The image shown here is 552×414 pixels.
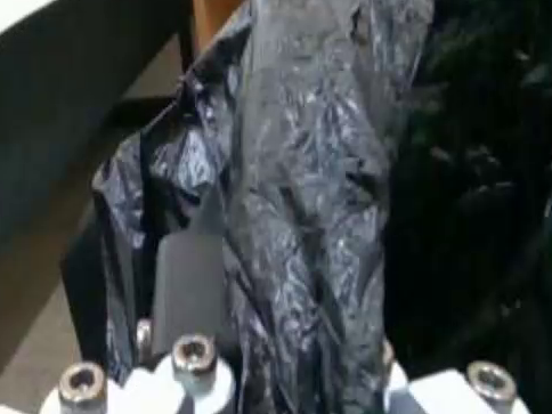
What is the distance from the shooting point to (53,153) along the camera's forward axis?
1.809ft

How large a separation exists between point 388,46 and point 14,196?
0.461 metres

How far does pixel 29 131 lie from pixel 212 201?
0.442m

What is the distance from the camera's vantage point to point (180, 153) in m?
0.129

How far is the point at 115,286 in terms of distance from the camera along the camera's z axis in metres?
0.133

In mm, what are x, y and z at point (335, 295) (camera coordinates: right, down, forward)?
(9, 11, 92)

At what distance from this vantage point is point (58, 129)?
0.561 m

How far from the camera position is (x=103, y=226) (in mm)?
135

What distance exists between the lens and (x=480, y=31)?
158mm

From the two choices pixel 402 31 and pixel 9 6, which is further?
pixel 9 6

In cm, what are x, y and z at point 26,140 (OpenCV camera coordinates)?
(-23.7, -4.8, 50.3)

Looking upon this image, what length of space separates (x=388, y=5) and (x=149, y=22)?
739 millimetres

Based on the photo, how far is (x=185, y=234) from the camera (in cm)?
11.8

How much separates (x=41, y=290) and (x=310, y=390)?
76.2 cm

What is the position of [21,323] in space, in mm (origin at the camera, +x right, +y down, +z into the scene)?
(-343, 117, 707)

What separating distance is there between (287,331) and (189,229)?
40 millimetres

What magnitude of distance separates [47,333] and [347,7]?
67.1 cm

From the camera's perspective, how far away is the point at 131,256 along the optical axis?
5.09 inches

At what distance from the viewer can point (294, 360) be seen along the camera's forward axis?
0.295ft
